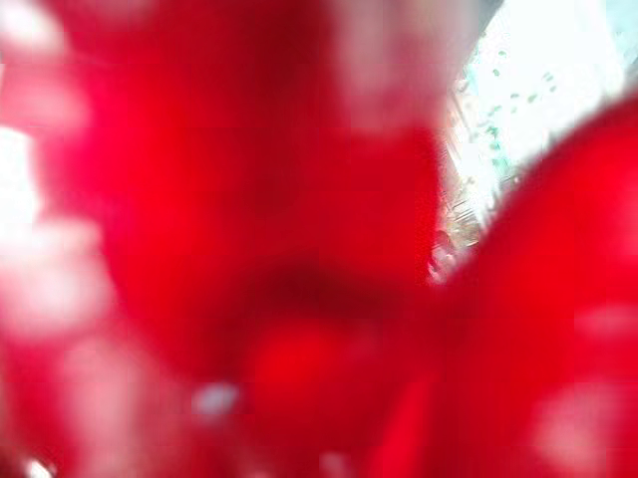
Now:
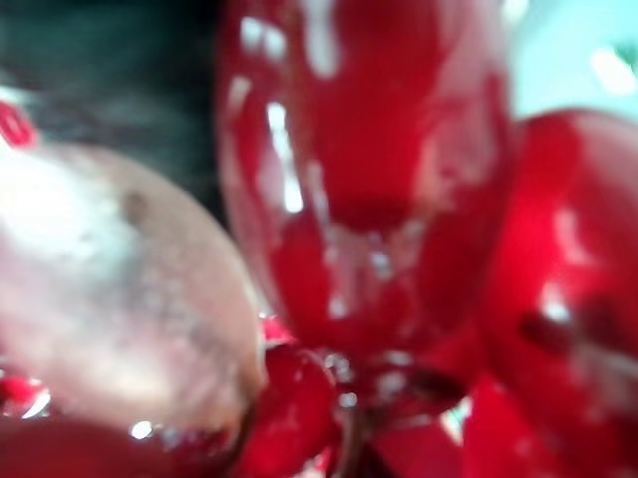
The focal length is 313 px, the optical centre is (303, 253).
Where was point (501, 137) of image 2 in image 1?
moved
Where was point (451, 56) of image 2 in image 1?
moved
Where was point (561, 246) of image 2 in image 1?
out of view
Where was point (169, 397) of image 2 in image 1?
out of view
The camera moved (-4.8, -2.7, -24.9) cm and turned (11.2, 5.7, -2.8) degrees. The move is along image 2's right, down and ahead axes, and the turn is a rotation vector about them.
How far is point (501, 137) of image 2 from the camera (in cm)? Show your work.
In image 1: it moved, so can't triangulate
Depth by eye ~ 6.0 cm
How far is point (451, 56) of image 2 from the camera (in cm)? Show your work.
In image 1: it moved, so can't triangulate
Depth by eye ~ 5.2 cm
